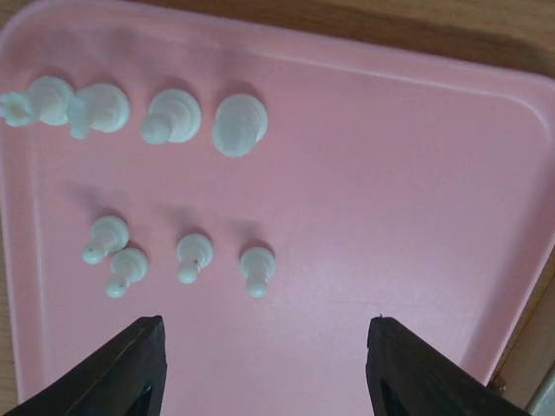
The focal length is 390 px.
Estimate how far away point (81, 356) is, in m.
0.191
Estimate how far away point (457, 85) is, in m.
0.142
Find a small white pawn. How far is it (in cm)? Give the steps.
Position in the image: (195, 250)
Endpoints: (178, 259), (212, 259)
Span in pixels = 212 − 178 = 34 px
True span ≈ 1.5 cm
Distance = focal length × true span ÷ span in pixels = 390 × 1.5 ÷ 34 = 17.2 cm
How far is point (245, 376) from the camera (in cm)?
19.5
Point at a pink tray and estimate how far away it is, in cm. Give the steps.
Position in the image: (409, 185)
Endpoints: (0, 192), (531, 287)
Span in pixels = √((531 − 0)² + (287 − 192)²) = 539 px
True span ≈ 22.1 cm
Distance = focal length × true span ÷ span in pixels = 390 × 22.1 ÷ 539 = 16.0 cm
